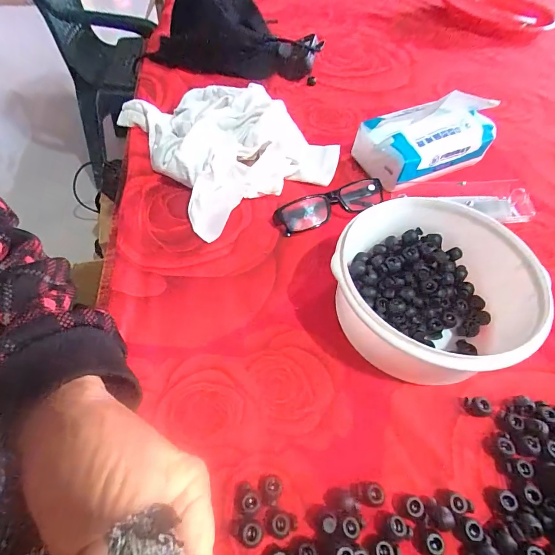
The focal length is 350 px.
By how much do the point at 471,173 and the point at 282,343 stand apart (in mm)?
374

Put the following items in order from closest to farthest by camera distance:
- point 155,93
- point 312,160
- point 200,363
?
point 200,363 < point 312,160 < point 155,93

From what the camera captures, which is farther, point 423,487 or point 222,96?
point 222,96

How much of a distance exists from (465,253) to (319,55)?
45.2 cm

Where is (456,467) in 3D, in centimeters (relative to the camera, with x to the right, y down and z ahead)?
(13.4, 14.2, 26.3)

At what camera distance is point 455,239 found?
344mm

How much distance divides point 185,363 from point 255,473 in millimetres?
103

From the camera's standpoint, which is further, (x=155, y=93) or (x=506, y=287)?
(x=155, y=93)

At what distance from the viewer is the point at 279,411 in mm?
284

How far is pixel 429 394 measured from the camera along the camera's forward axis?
0.972 ft

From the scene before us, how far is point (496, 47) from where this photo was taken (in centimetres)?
78.0

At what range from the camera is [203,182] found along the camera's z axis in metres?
0.387

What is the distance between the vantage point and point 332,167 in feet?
1.538

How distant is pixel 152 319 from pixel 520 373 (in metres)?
0.333

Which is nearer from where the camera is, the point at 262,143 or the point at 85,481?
the point at 85,481

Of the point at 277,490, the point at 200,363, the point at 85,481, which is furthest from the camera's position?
the point at 200,363

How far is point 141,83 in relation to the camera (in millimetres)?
634

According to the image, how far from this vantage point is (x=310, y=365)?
1.017 ft

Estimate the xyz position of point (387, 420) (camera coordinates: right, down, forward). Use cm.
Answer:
(8.8, 11.5, 28.3)

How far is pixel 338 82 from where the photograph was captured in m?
0.613

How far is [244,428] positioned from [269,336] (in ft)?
0.269

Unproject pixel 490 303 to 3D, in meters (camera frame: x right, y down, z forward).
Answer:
(0.200, 0.025, 0.333)

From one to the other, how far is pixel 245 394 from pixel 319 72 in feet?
1.827
